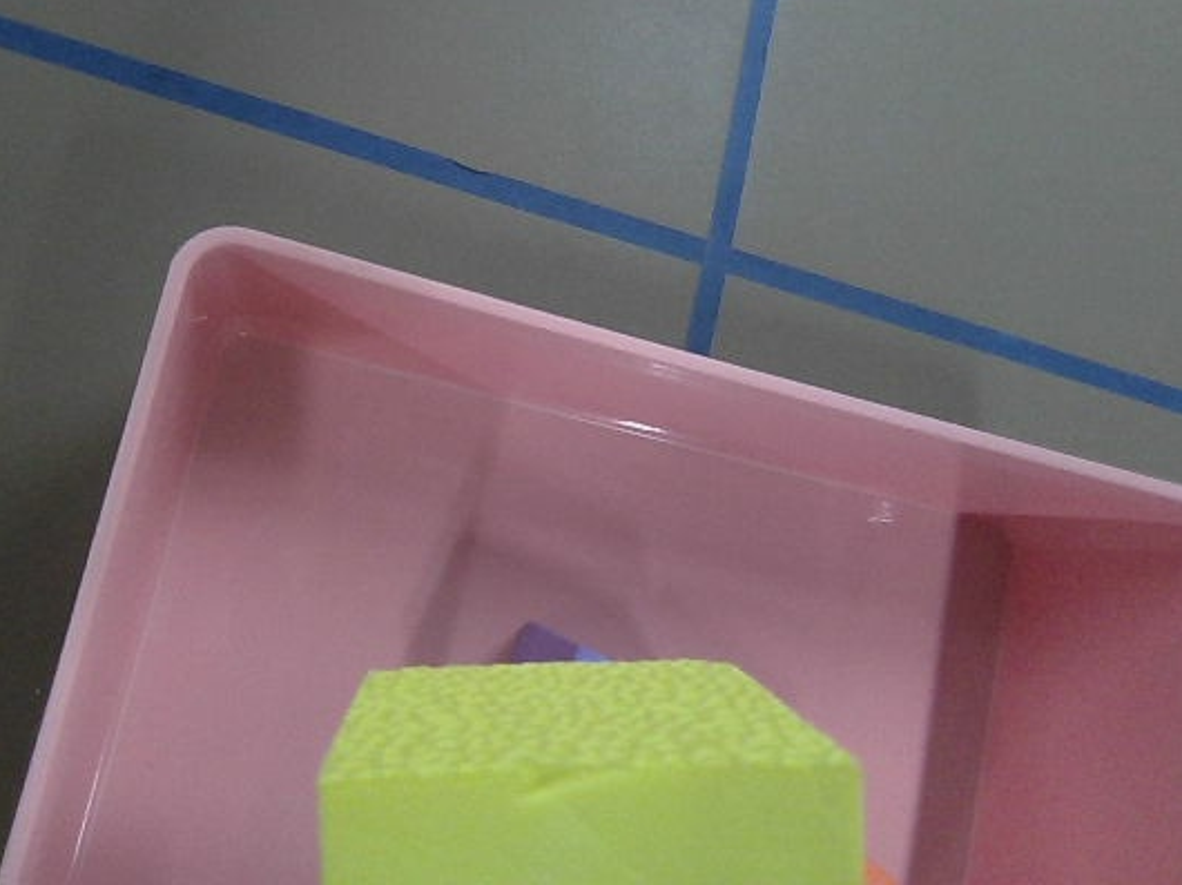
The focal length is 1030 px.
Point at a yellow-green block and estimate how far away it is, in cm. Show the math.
Location: (554, 772)
Edge pixels: (322, 772), (859, 772)
Size in the image = 859 − 322 = 537 px
Physical size ≈ 5.4 cm
Distance from the camera = focal length × physical size ÷ size in the image = 1030 × 5.4 ÷ 537 = 10.4 cm
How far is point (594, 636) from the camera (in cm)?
35.2
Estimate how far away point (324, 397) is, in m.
0.339
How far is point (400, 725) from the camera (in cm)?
11.9
